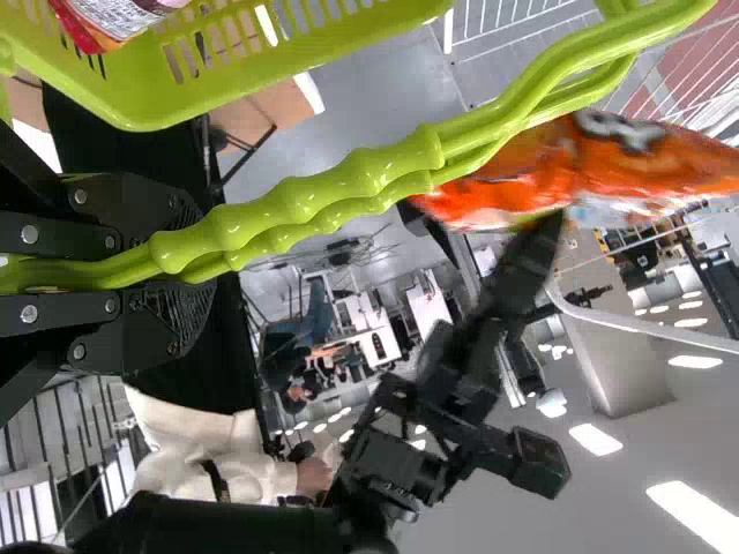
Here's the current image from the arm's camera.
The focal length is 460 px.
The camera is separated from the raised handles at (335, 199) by 140 mm.
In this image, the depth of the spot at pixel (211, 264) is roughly 156 mm.
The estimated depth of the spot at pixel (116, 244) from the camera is 141 mm.
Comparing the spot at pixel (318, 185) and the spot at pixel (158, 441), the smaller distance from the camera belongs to the spot at pixel (318, 185).
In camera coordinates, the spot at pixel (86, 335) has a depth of 134 mm.
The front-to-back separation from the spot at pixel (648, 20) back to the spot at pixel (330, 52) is 178 mm.
